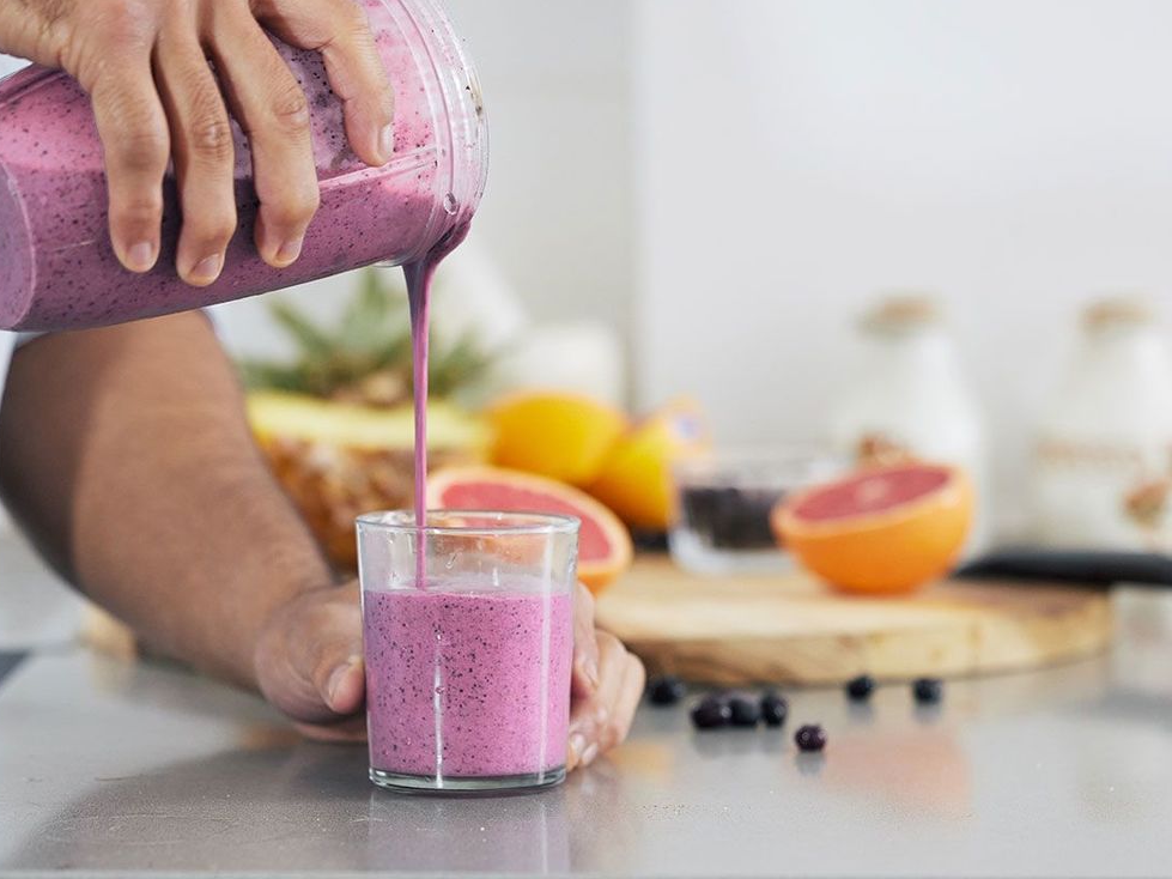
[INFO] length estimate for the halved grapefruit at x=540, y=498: 99 millimeters.
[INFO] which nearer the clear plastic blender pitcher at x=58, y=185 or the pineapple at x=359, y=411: The clear plastic blender pitcher.
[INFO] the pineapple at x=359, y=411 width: 131 millimeters.
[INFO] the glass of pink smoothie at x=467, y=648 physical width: 71 millimeters.
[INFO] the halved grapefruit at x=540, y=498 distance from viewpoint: 1272 millimeters.
